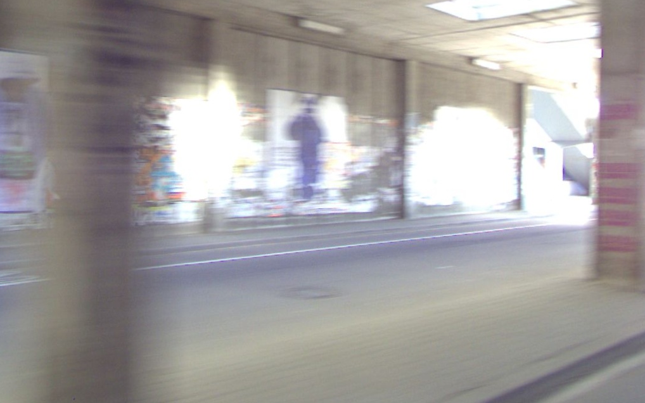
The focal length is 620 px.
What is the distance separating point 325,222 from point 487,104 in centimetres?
943

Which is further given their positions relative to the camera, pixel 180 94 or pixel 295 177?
pixel 295 177

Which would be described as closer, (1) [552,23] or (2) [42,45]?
(2) [42,45]

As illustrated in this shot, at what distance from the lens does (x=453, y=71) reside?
820 inches

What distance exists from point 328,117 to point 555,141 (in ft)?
56.6

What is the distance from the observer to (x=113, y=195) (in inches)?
108

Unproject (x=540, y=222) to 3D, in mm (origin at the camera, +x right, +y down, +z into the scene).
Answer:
(6006, 528, 18582)

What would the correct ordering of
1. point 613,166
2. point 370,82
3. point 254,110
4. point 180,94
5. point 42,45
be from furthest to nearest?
point 370,82, point 254,110, point 180,94, point 613,166, point 42,45

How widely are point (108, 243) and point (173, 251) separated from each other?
8373 millimetres

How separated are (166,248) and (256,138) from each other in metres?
4.26

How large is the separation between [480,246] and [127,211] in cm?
1040

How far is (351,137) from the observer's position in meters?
17.2

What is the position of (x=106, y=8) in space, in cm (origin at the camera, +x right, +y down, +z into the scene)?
(-100, -86, 274)

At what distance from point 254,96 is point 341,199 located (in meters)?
3.98

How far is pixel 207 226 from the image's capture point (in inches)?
527

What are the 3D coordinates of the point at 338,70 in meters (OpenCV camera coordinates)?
(0.39, -3.39, 16.72)

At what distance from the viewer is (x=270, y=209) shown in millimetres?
15077

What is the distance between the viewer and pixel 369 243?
12674 mm

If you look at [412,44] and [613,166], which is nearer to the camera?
[613,166]

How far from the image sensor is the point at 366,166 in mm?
17806

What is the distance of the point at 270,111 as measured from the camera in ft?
48.9

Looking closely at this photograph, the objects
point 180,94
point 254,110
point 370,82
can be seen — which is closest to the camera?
point 180,94

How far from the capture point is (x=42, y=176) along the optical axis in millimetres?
2626
